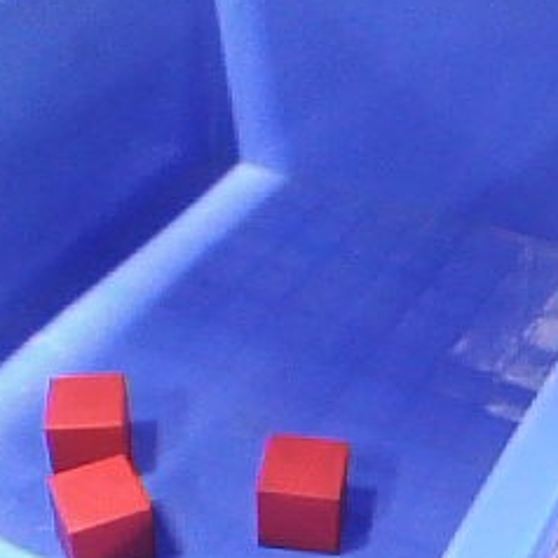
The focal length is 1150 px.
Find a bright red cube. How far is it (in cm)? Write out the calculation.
Position in the image: (87, 420)
Edge pixels: (44, 425), (128, 416)
Apparent size = √((128 - 44)² + (425 - 416)²) = 84 px
Physical size ≈ 3.7 cm
Distance from the camera = focal length · physical size / apparent size = 1150 · 3.7 / 84 = 50.7 cm
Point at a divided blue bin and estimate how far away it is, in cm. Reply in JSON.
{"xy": [378, 184], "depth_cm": 69.7}
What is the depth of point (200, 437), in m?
0.553
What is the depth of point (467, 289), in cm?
64.0
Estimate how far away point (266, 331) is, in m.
0.617
